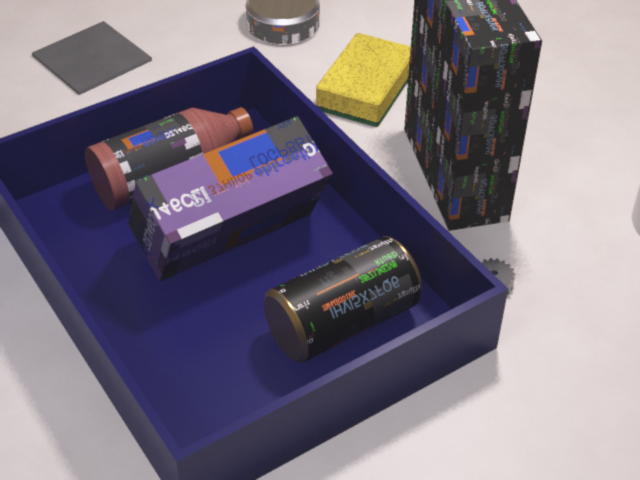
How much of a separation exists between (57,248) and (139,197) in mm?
129

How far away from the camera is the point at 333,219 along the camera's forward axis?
3.364ft

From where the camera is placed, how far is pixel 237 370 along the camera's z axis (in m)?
0.90

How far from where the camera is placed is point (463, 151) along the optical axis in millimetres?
950

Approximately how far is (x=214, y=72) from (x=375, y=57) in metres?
0.19

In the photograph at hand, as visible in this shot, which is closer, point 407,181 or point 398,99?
point 407,181

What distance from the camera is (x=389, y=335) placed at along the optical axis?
92.4 centimetres

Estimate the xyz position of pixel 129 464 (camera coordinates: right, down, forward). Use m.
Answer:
(-0.147, 0.174, 0.835)

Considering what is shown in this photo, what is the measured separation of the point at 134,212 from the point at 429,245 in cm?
26.0

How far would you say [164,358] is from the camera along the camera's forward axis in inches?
35.63

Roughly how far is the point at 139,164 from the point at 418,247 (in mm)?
270

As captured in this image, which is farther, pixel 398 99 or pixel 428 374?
pixel 398 99

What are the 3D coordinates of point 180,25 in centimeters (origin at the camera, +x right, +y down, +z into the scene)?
(-16.3, -25.1, 126.0)

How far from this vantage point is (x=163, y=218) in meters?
0.90

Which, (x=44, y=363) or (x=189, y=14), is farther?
(x=189, y=14)

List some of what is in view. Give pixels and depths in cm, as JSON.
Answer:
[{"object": "can", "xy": [342, 298], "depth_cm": 87.4}, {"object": "box", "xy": [470, 104], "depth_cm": 91.4}]

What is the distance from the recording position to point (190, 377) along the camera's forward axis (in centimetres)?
89.1

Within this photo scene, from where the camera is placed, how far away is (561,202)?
1.05 metres
